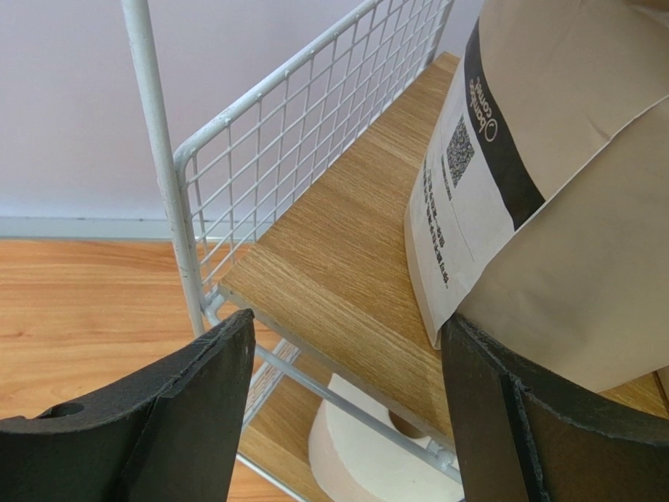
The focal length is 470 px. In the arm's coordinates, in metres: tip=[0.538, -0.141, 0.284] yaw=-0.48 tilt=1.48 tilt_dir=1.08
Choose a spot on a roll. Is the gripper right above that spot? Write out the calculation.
Roll: at (374, 477)
Going straight down, the gripper lands at: (340, 346)
Gap right in the image ≈ 0.039 m
Gap up in the image ≈ -0.016 m
Image right, in the arm's axes = (cos(yaw), sin(yaw)) = (cos(-0.48), sin(-0.48)) = (0.887, -0.462)
Image up, in the arm's axes = (-sin(yaw), cos(yaw)) = (0.462, 0.887)
Move = gap right × image right + gap up × image up = 0.039 × (0.887, -0.462) + (-0.016) × (0.462, 0.887) = (0.027, -0.032) m
New position = tip + move = (0.538, -0.141) + (0.027, -0.032) = (0.565, -0.173) m
Distance to move = √(0.027² + (-0.032)²) = 0.042 m
Lined up (within 0.02 m)? 0.042 ≥ 0.02, so no
